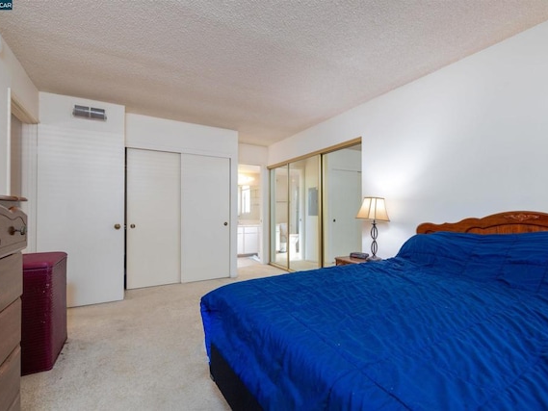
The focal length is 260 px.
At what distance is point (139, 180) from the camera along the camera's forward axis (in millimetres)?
3705

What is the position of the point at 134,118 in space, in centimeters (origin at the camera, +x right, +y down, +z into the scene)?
(-193, -120, 362)

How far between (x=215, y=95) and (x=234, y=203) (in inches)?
70.7

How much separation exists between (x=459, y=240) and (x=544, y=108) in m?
1.08

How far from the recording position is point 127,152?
11.9ft

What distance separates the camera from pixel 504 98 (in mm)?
1958

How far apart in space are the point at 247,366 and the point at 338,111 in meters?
3.18

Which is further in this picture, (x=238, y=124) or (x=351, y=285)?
(x=238, y=124)

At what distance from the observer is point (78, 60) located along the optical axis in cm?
232

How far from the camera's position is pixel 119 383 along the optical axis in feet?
5.54

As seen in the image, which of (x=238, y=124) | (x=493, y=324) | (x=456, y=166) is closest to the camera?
(x=493, y=324)

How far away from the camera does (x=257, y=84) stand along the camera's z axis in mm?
2711

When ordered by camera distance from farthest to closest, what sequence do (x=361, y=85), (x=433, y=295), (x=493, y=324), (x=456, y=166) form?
(x=361, y=85) → (x=456, y=166) → (x=433, y=295) → (x=493, y=324)

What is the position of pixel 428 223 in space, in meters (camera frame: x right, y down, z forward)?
(1.47, 0.17, 2.41)

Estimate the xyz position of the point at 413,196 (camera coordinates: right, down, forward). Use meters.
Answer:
(1.43, -0.09, 2.59)

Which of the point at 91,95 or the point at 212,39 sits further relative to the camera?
the point at 91,95

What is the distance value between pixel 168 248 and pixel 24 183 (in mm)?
1763

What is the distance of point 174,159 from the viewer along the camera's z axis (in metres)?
3.92

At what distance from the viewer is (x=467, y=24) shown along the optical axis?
5.89ft

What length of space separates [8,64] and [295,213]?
12.9 ft

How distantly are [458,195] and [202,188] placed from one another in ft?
10.9

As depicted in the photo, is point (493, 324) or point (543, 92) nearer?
point (493, 324)

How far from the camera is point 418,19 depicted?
1756 millimetres
